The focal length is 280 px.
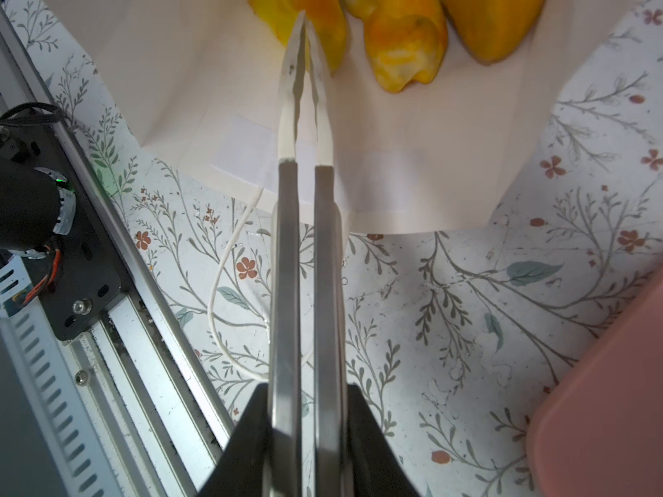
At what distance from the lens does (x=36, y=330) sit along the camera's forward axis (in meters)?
0.211

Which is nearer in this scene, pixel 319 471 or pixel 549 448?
pixel 319 471

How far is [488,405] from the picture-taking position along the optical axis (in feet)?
0.581

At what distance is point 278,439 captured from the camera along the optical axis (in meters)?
0.070

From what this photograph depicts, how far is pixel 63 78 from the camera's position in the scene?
243mm

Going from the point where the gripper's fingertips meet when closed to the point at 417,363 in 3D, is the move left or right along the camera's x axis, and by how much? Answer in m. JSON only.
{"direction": "right", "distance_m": 0.063}

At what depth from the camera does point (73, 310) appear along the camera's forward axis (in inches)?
7.64

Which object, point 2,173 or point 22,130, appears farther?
point 22,130

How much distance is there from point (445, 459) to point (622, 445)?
9.2 cm

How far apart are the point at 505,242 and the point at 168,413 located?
0.257m

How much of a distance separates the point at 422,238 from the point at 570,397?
11.5 centimetres

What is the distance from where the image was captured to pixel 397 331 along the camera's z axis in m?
0.187

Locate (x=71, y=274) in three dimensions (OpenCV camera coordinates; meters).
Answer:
(-0.207, 0.019, 0.205)

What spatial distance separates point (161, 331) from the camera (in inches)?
7.98

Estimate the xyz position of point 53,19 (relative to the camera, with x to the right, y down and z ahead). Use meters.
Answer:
(-0.282, -0.217, 0.254)

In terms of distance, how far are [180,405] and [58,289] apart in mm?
132

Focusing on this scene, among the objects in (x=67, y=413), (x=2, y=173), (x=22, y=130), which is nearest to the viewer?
(x=2, y=173)

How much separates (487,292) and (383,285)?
0.210 ft

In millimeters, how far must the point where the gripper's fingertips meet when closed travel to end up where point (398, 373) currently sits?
106

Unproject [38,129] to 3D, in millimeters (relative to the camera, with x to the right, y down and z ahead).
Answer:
(-263, -100, 225)

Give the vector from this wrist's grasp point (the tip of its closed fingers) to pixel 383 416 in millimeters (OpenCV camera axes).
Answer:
(41, 51, 87)

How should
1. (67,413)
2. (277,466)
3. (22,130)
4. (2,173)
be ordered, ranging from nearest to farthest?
(277,466) → (2,173) → (67,413) → (22,130)

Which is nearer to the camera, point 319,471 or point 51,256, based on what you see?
point 319,471

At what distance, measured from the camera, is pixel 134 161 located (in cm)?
22.4

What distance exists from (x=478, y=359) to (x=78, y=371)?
0.948 feet

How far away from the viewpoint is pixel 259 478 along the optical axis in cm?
6.6

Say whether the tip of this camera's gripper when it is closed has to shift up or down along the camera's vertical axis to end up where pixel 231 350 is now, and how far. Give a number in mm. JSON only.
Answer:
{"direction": "down", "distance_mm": 20}
